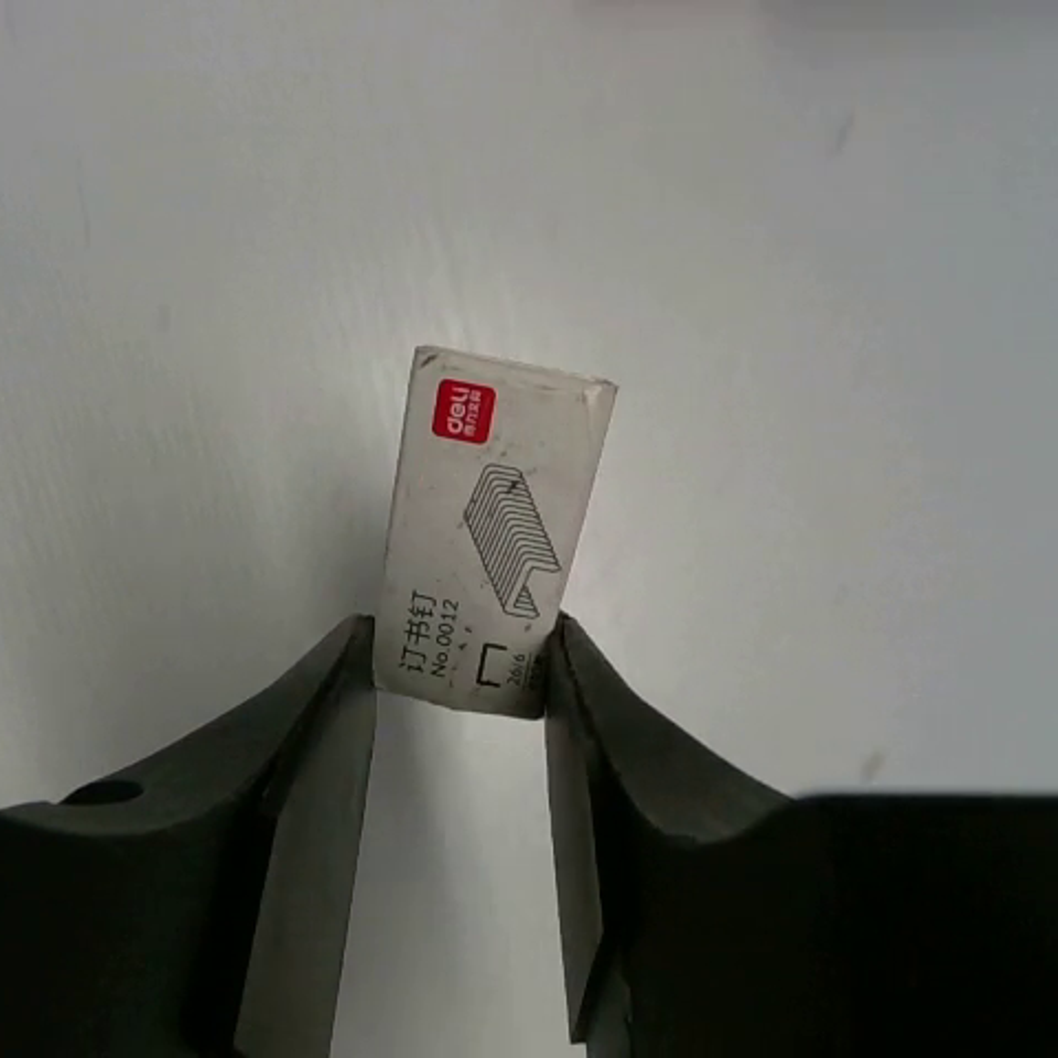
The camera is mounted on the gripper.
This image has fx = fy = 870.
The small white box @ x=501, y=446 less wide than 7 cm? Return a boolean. True
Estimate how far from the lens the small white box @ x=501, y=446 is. About 12.5 cm
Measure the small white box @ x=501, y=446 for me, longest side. About 5.3 cm
